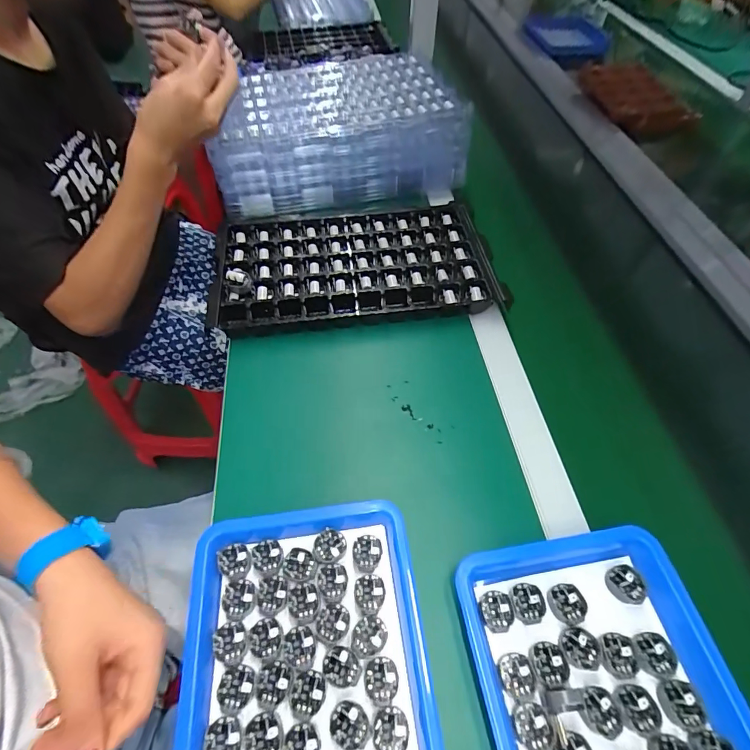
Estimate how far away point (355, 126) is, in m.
0.598
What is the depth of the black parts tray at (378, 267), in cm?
55.5
